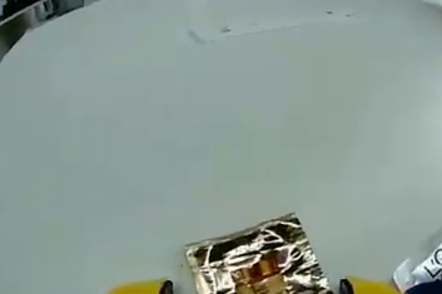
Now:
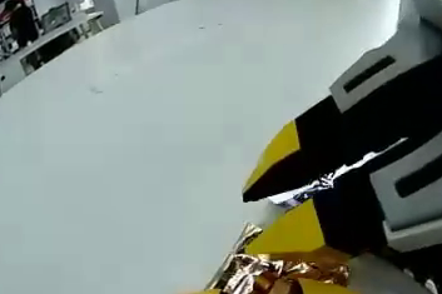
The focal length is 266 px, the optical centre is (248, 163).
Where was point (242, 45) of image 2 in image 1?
[372, 55]
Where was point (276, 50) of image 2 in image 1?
[408, 78]
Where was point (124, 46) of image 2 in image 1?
[234, 0]
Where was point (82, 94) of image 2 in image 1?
[174, 38]
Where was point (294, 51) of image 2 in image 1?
[427, 89]
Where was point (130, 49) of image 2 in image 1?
[241, 6]
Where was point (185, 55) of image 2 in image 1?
[307, 40]
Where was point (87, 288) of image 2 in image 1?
out of view
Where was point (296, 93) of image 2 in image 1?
[427, 149]
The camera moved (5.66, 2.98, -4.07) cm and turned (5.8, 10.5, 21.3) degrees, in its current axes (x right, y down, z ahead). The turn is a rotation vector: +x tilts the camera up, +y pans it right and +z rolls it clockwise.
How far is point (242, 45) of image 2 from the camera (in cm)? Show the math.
Match in image 1: (372, 55)
Lens distortion: too large to triangulate
Depth ≈ 36.7 cm
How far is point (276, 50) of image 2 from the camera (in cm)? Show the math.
Match in image 1: (408, 78)
Lens distortion: too large to triangulate
Depth ≈ 33.7 cm
